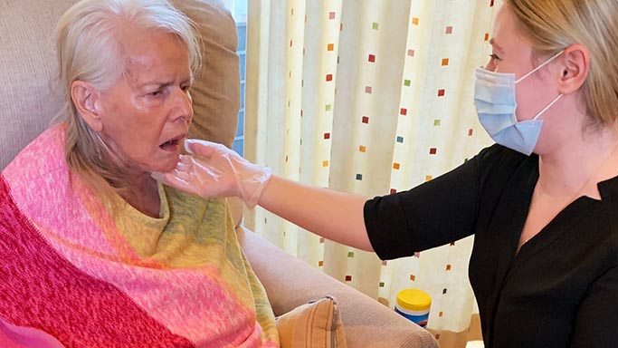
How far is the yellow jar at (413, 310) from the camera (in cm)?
171.7
